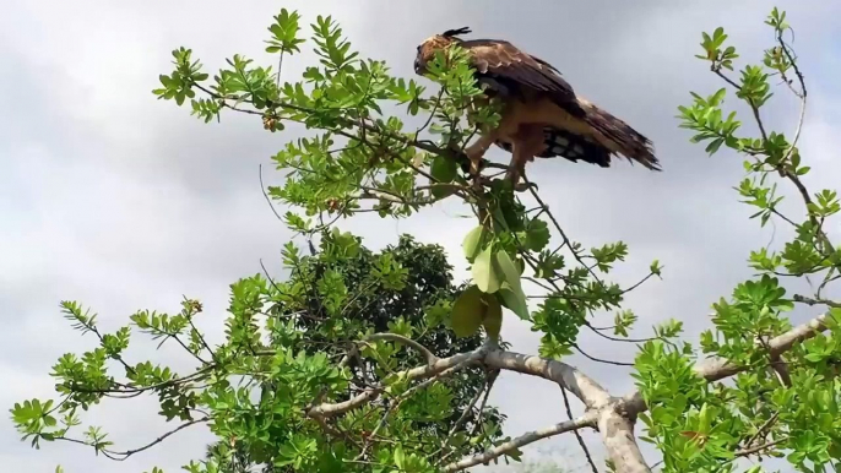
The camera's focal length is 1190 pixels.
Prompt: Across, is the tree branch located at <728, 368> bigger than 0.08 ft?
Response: Yep.

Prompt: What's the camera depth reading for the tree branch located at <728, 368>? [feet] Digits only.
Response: 8.3

